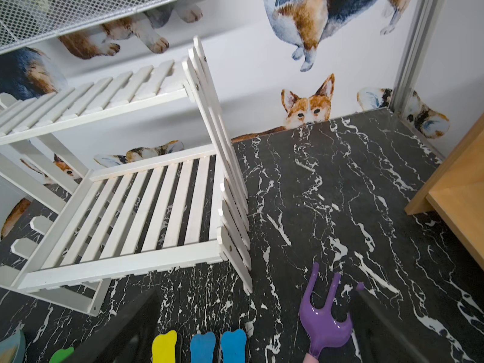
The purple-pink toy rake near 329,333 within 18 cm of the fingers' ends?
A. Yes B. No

B

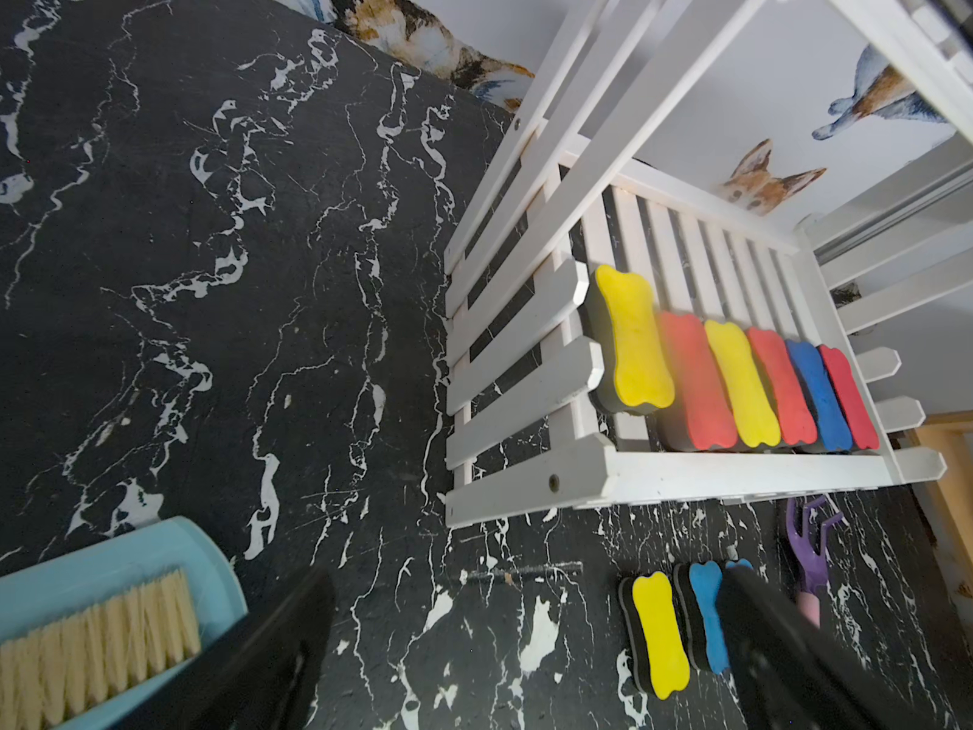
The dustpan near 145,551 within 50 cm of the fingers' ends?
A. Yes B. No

A

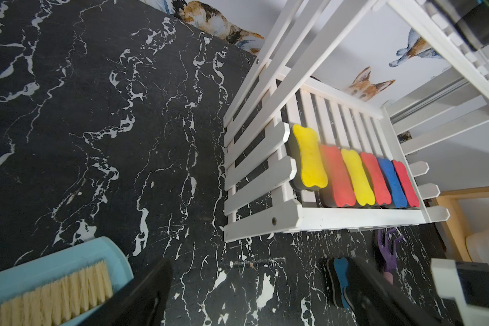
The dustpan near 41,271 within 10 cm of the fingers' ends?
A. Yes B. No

B

